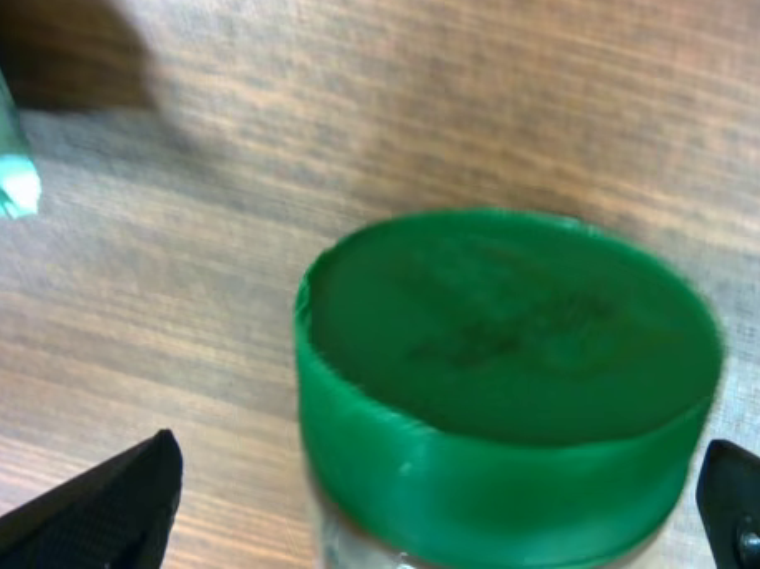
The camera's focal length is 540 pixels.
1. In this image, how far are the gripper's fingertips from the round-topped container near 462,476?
9 millimetres
